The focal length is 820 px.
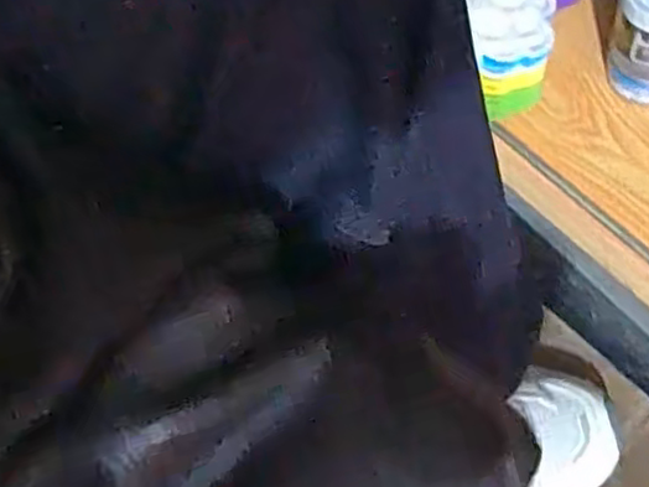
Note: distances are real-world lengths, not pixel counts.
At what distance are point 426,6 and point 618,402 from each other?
0.416 meters

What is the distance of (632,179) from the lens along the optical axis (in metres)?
0.586

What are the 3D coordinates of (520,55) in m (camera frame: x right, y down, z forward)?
(0.137, -0.133, 0.560)

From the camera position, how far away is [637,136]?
0.594 m

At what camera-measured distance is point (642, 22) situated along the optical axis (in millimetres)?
533

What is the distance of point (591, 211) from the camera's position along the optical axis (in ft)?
1.941

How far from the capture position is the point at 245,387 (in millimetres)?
261

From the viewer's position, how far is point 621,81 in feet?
1.972

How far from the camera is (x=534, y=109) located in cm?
60.7

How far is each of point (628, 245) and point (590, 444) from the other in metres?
0.150

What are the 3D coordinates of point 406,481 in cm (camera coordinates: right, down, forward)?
(2.4, 6.8, 23.8)

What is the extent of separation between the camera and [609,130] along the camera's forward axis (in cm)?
60.2

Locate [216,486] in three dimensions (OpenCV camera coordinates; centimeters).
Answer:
(-2.9, 7.2, 25.8)

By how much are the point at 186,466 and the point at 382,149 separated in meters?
0.151

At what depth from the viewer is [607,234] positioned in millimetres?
589
